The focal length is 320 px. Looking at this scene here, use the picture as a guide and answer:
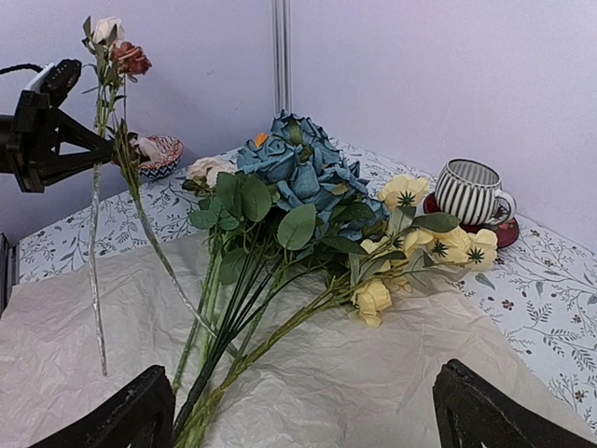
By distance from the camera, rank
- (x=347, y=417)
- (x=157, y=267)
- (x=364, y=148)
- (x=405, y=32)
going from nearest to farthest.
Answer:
(x=347, y=417) → (x=157, y=267) → (x=405, y=32) → (x=364, y=148)

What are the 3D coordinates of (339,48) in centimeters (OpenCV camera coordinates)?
(8.3, -37.2, 60.7)

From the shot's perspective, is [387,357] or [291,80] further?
[291,80]

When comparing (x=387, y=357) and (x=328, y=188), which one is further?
(x=328, y=188)

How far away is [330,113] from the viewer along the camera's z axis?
2.332 ft

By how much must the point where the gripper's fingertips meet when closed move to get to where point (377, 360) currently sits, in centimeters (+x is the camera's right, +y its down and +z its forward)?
(7.0, 7.5, 17.6)

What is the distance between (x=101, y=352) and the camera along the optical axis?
0.844ft

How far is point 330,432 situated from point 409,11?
61.8 cm

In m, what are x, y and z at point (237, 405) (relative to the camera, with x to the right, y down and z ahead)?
(-0.052, 0.152, 0.230)

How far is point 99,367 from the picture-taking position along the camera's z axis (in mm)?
245

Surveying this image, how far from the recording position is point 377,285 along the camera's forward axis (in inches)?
11.89

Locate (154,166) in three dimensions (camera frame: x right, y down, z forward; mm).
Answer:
(-279, -107, 559)

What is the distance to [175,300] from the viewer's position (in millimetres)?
333

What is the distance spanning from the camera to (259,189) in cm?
31.0

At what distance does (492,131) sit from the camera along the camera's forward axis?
45.2cm

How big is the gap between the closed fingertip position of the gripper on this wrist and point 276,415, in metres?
0.165

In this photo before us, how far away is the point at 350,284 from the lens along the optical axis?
1.037 ft

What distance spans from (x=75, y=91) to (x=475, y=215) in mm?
706

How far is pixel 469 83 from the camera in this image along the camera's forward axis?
446mm

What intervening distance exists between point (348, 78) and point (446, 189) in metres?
0.353

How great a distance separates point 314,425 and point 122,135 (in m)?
0.320

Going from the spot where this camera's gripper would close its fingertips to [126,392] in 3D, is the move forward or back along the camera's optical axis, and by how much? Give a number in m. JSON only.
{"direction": "back", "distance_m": 0.023}

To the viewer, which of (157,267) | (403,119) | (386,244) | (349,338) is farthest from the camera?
(403,119)

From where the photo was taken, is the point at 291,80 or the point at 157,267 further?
the point at 291,80

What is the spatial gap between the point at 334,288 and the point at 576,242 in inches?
17.39

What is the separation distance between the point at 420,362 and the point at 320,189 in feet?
0.660

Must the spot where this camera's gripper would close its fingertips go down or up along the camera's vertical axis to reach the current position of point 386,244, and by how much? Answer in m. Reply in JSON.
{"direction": "up", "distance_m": 0.030}
